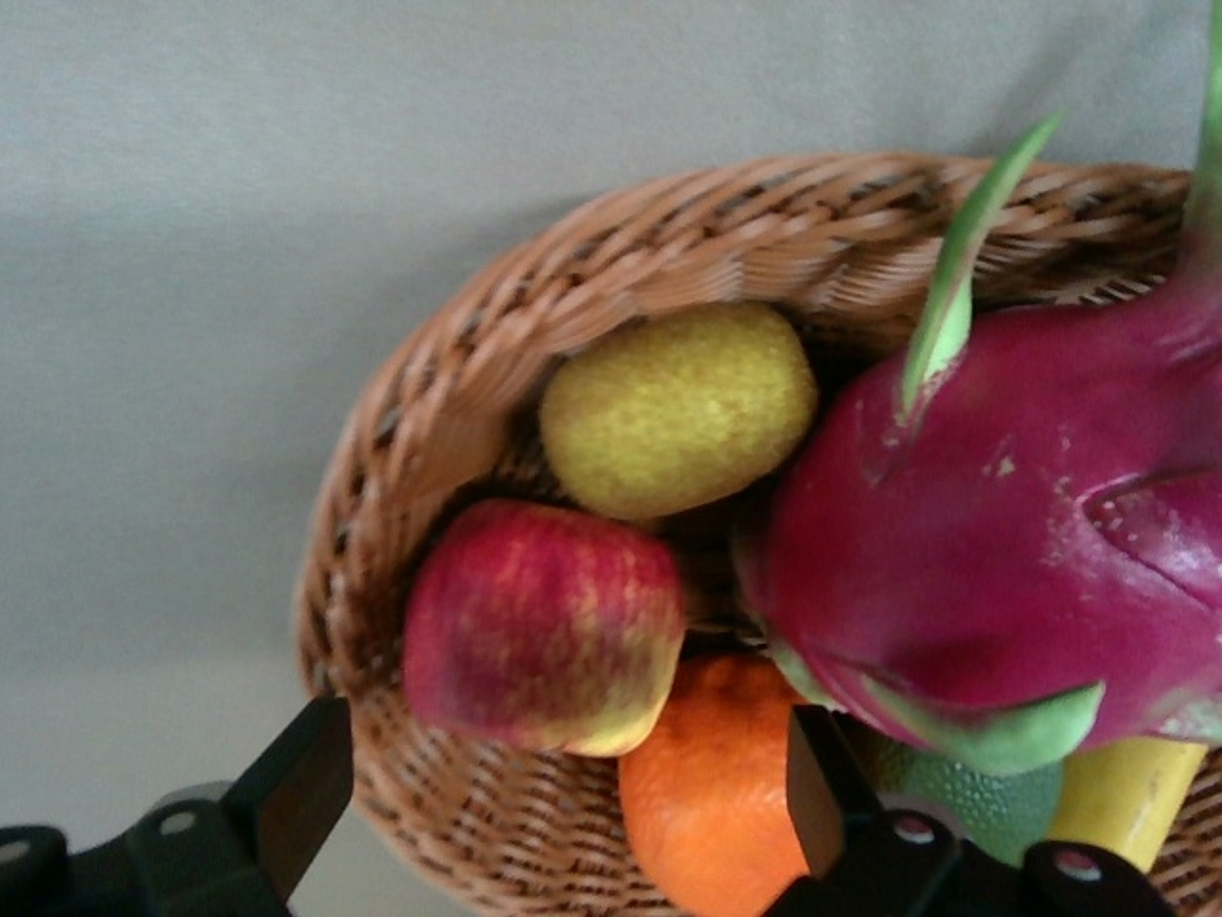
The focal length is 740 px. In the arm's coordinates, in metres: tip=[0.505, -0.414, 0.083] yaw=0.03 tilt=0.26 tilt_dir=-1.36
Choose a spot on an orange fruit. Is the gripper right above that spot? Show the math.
Orange fruit: pixel (715, 810)
Going straight down, the gripper lands at: (570, 736)
Offset right in the picture ≈ 0.036 m
Offset up in the picture ≈ -0.038 m
Picture right, in the arm's axes = (cos(yaw), sin(yaw)) = (cos(0.03), sin(0.03)) = (1.000, 0.030)
Picture up, in the arm's axes = (-sin(yaw), cos(yaw)) = (-0.030, 1.000)
Move = offset right × picture right + offset up × picture up = 0.036 × (1.000, 0.030) + (-0.038) × (-0.030, 1.000) = (0.037, -0.037) m
New position = tip + move = (0.505, -0.414) + (0.037, -0.037) = (0.542, -0.451) m
Length of the move = √(0.037² + (-0.037)²) = 0.052 m
Lined up (within 0.02 m)? 0.052 ≥ 0.02, so no
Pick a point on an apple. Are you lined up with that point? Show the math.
Apple: pixel (545, 625)
Going straight down, the gripper lands at: (570, 736)
Offset right in the picture ≈ -0.005 m
Offset up in the picture ≈ 0.024 m
Picture right, in the arm's axes = (cos(yaw), sin(yaw)) = (cos(0.03), sin(0.03)) = (1.000, 0.030)
Picture up, in the arm's axes = (-sin(yaw), cos(yaw)) = (-0.030, 1.000)
Move = offset right × picture right + offset up × picture up = -0.005 × (1.000, 0.030) + 0.024 × (-0.030, 1.000) = (-0.006, 0.024) m
New position = tip + move = (0.505, -0.414) + (-0.006, 0.024) = (0.499, -0.390) m
Length of the move = √((-0.006)² + 0.024²) = 0.025 m
Lined up (within 0.02 m)? 0.025 ≥ 0.02, so no
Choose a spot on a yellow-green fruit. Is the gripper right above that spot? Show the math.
Yellow-green fruit: pixel (680, 405)
Going straight down, the gripper lands at: (570, 736)
Offset right in the picture ≈ 0.026 m
Offset up in the picture ≈ 0.072 m
Picture right, in the arm's axes = (cos(yaw), sin(yaw)) = (cos(0.03), sin(0.03)) = (1.000, 0.030)
Picture up, in the arm's axes = (-sin(yaw), cos(yaw)) = (-0.030, 1.000)
Move = offset right × picture right + offset up × picture up = 0.026 × (1.000, 0.030) + 0.072 × (-0.030, 1.000) = (0.024, 0.073) m
New position = tip + move = (0.505, -0.414) + (0.024, 0.073) = (0.529, -0.341) m
Length of the move = √(0.024² + 0.073²) = 0.077 m
Lined up (within 0.02 m)? 0.077 ≥ 0.02, so no
